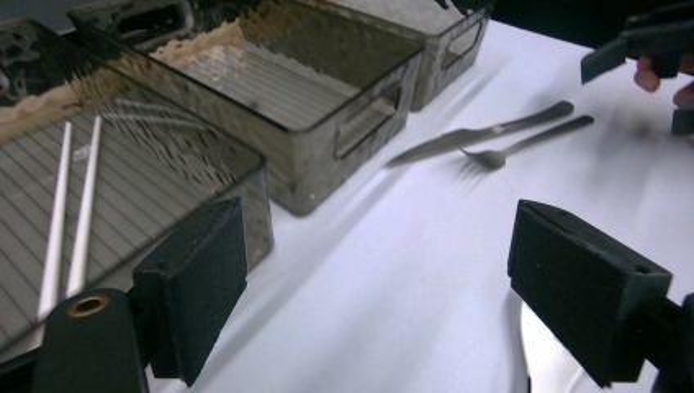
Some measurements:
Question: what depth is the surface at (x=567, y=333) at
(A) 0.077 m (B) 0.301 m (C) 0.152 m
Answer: A

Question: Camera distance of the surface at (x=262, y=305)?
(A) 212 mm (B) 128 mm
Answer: A

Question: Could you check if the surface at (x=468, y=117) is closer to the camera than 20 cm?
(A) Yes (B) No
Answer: B

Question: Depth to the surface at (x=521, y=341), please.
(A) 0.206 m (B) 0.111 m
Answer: A

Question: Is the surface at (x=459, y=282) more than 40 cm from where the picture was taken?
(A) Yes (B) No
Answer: B

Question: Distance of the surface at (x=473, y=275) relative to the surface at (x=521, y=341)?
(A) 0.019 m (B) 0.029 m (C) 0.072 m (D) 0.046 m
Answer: D

